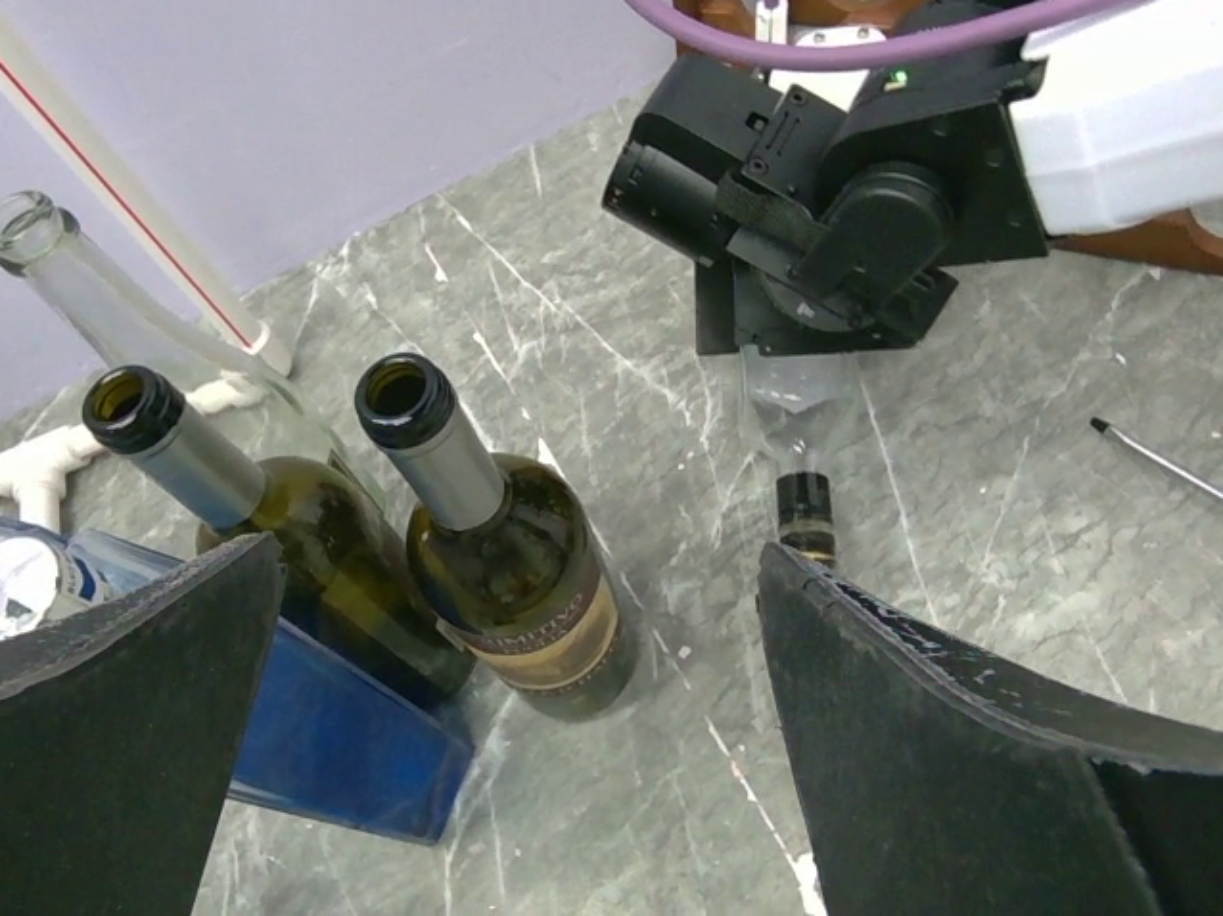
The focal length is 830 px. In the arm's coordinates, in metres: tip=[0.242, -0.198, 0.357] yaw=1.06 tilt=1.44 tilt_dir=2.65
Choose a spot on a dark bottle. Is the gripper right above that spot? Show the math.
Dark bottle: pixel (286, 495)
Spot straight below the gripper: (652, 829)
Offset right in the picture: about -0.124 m
Offset up in the picture: about 0.096 m
Picture right, in the arm's axes = (cos(yaw), sin(yaw)) = (cos(1.06), sin(1.06)) = (0.489, 0.872)
Picture up, in the arm's axes = (-sin(yaw), cos(yaw)) = (-0.872, 0.489)
Move = offset right * picture right + offset up * picture up = -0.124 * (0.489, 0.872) + 0.096 * (-0.872, 0.489) = (-0.144, -0.061) m
Goal = tip + move = (0.242, -0.198) + (-0.144, -0.061) = (0.098, -0.259) m
Length of the move = sqrt((-0.144)^2 + (-0.061)^2) = 0.156 m
Lined up (within 0.02 m)? 0.156 >= 0.02, so no
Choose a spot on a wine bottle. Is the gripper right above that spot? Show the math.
Wine bottle: pixel (505, 566)
Spot straight below the gripper: (652, 829)
Offset right in the picture: about -0.038 m
Offset up in the picture: about 0.068 m
Picture right, in the arm's axes = (cos(yaw), sin(yaw)) = (cos(1.06), sin(1.06)) = (0.489, 0.872)
Picture up, in the arm's axes = (-sin(yaw), cos(yaw)) = (-0.872, 0.489)
Move = offset right * picture right + offset up * picture up = -0.038 * (0.489, 0.872) + 0.068 * (-0.872, 0.489) = (-0.078, 0.000) m
Goal = tip + move = (0.242, -0.198) + (-0.078, 0.000) = (0.164, -0.198) m
Length of the move = sqrt((-0.078)^2 + 0.000^2) = 0.078 m
Lined up (within 0.02 m)? 0.078 >= 0.02, so no
